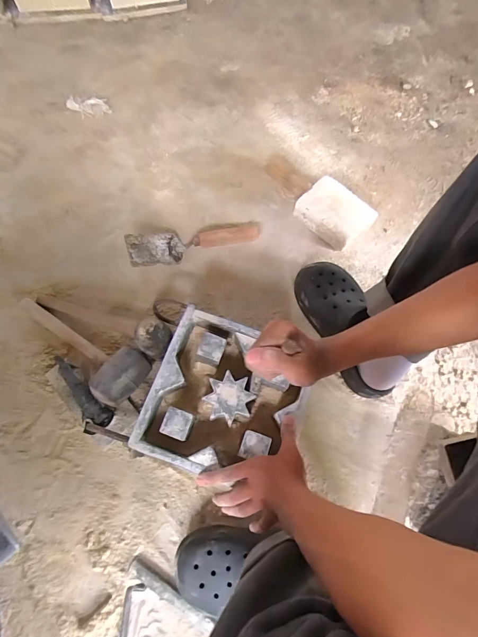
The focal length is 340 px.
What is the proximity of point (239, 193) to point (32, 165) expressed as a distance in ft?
1.64

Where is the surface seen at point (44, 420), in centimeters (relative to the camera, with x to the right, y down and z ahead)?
(-34.5, 18.1, 60.8)

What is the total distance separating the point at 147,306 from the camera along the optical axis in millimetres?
693

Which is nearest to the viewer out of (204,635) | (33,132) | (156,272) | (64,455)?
(204,635)

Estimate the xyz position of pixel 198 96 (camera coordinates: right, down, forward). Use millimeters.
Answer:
(-104, -571, 882)

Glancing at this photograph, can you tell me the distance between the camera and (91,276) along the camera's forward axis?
702 mm

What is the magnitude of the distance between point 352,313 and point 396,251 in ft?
0.88

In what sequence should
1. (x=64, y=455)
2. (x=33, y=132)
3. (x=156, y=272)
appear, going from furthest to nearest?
(x=33, y=132) → (x=156, y=272) → (x=64, y=455)

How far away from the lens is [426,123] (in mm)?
923

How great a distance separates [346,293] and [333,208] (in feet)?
0.65

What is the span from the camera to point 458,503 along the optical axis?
29.9 cm

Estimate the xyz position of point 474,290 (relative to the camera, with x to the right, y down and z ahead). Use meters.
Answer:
(0.248, -0.029, 0.360)

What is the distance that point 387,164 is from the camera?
0.85 meters

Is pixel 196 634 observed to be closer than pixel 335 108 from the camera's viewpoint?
Yes

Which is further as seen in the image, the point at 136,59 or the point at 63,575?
the point at 136,59

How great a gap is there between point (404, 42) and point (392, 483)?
4.186ft

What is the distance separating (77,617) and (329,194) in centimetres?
85.9

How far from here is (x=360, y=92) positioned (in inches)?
37.26

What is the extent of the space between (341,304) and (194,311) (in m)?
0.26

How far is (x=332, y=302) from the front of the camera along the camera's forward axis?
2.027 feet

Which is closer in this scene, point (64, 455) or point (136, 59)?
point (64, 455)

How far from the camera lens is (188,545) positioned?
508 mm

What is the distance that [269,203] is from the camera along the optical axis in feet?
2.51
